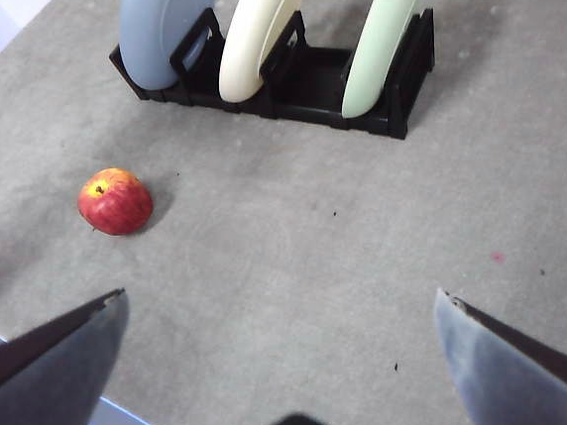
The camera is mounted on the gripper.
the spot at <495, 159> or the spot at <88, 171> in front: the spot at <495, 159>
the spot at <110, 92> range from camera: 69.5 centimeters
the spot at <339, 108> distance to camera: 50.9 centimeters
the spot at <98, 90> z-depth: 70.6 centimeters
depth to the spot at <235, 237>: 48.7 centimeters
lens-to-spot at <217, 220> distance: 50.5 centimeters
